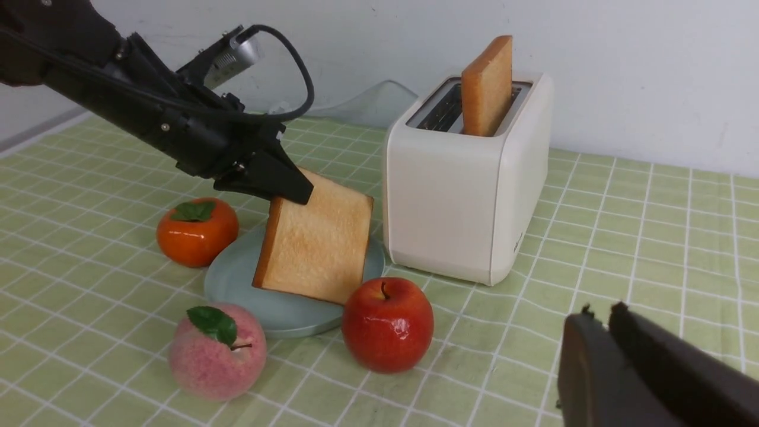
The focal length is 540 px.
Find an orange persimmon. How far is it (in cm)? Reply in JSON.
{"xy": [198, 227], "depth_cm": 57.5}
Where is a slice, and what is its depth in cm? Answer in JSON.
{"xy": [312, 260], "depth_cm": 49.7}
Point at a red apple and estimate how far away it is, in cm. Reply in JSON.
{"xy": [388, 322], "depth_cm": 42.5}
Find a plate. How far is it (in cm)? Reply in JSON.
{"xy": [296, 316], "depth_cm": 51.9}
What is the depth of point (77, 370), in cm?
49.2
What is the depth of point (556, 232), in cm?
62.3
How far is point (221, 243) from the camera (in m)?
0.587
